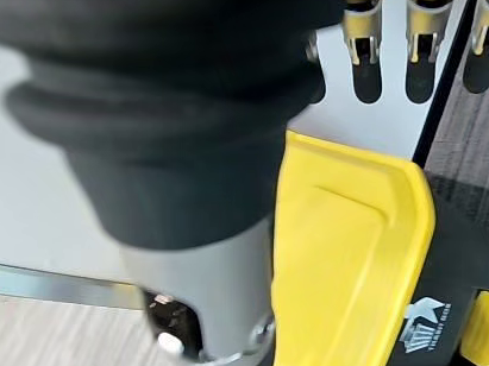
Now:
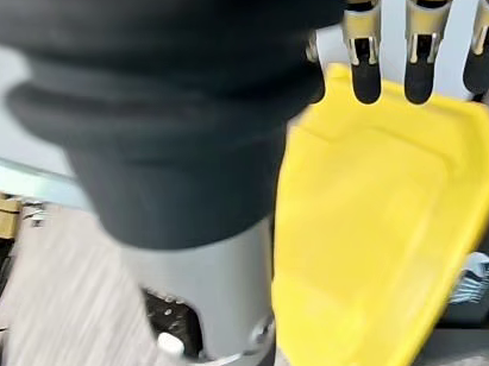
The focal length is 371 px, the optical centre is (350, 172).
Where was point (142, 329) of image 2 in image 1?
out of view
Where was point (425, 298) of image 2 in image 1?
[372, 351]
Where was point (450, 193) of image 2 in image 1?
[387, 242]
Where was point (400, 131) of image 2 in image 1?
[339, 187]
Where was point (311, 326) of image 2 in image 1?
out of view
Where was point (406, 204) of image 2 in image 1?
[349, 257]
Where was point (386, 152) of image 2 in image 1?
[328, 208]
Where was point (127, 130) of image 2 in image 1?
on the gripper
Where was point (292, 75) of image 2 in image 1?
on the gripper
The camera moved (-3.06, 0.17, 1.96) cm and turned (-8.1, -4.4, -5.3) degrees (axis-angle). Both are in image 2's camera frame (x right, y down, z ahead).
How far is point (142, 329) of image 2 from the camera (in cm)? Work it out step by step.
In image 1: out of view, so can't triangulate
Estimated depth ≈ 135.6 cm
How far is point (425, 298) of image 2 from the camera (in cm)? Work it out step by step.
In image 1: (372, 351)
Lens distortion: small
With the camera's turn undone = (372, 351) rotated by (8.1, 4.4, 5.3) degrees = (385, 293)
Shift in x = 385 − 425 = -40 px
Pixels from centre = 385 − 350 = 35 px
Depth = (focal length × move right − pixels from centre × move ahead) ÷ shift = (371 × (-3.06) − 35 × 1.96) ÷ (-40) = (-1135.26 − 68.6) ÷ (-40) = -1203.86 ÷ (-40) = 30.1 cm
